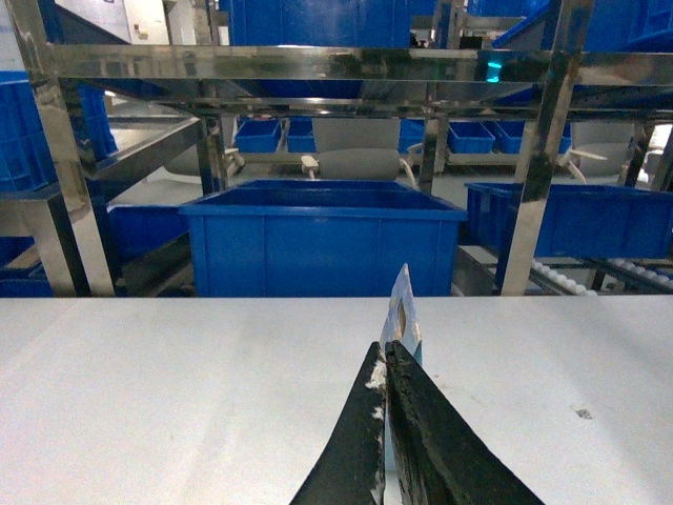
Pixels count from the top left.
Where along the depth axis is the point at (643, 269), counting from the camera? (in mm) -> 997 millimetres
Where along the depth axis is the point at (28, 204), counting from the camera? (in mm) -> 589 millimetres
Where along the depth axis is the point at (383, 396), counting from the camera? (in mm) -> 79 millimetres
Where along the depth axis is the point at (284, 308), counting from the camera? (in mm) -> 628 millimetres
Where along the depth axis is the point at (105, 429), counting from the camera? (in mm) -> 420 millimetres
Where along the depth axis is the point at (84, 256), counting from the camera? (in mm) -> 628 millimetres
